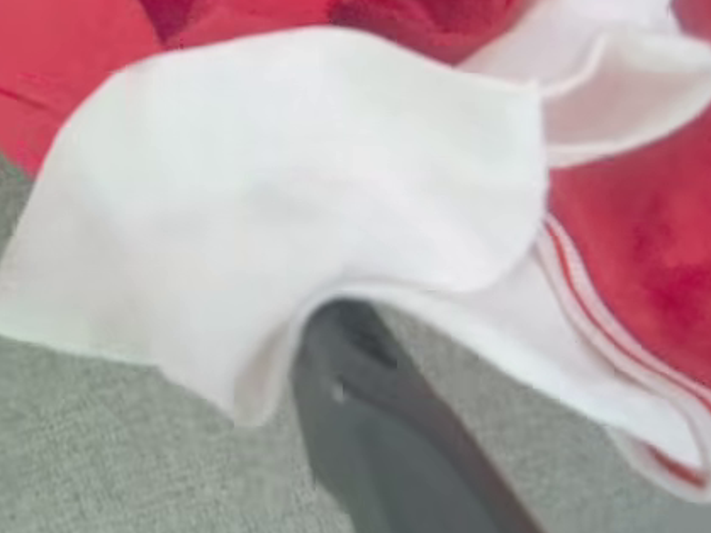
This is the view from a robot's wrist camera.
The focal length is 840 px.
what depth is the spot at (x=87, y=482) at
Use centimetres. 17.4 centimetres
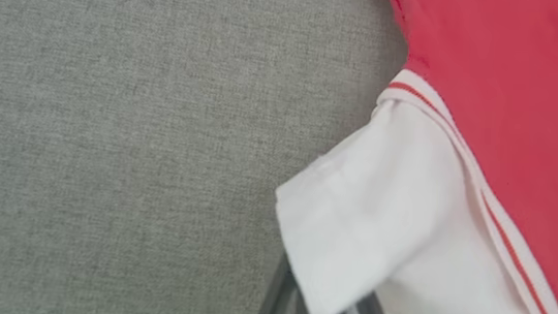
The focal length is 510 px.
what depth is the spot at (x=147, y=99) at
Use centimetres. 19.4 centimetres
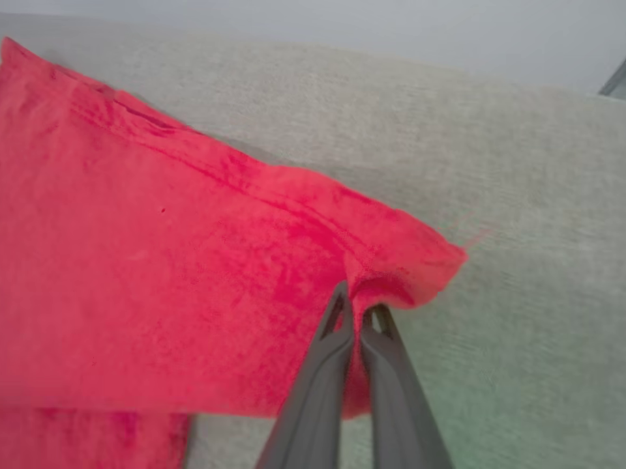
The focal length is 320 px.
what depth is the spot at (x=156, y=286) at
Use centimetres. 16.6 centimetres
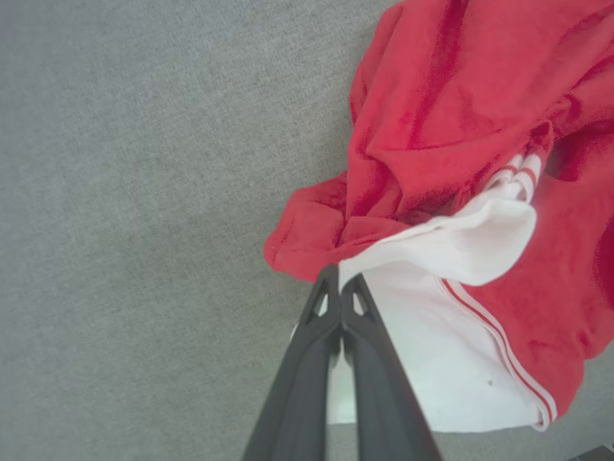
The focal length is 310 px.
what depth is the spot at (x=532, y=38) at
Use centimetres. 12.4 centimetres
